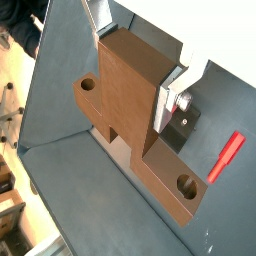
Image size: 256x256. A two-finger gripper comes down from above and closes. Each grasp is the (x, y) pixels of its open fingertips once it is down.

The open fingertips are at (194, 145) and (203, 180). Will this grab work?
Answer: No

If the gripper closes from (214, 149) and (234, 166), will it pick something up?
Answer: Yes

